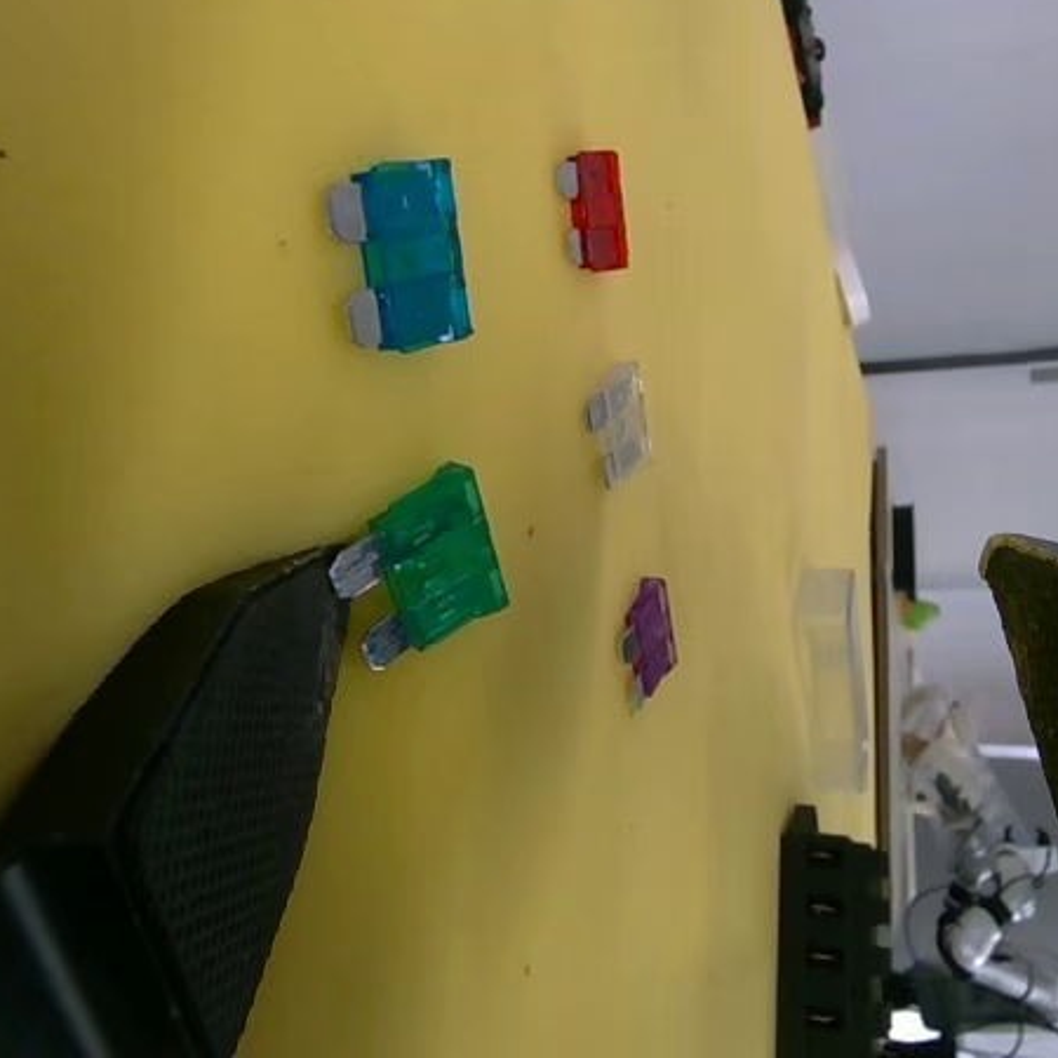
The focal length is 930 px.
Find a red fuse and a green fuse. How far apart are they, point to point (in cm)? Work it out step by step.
Red fuse: at (588, 177), depth ≈ 15.2 cm
Green fuse: at (426, 546), depth ≈ 9.9 cm
Difference across the image ≈ 6.0 cm
Depth difference = 15.2 - 9.9 = 5.3 cm
Distance = √(difference across the image² + depth difference²) = √(6.0² + 5.3²) = 8.0 cm
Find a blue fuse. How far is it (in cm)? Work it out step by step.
Pixel: (396, 210)
Edges: (385, 162), (410, 351)
Apparent size = √((410 - 385)² + (351 - 162)²) = 191 px
Physical size ≈ 1.9 cm
Depth = focal length × physical size / apparent size = 930 × 1.9 / 191 = 9.3 cm
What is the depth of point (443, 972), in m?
0.101
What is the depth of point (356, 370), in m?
0.097
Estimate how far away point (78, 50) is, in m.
0.067
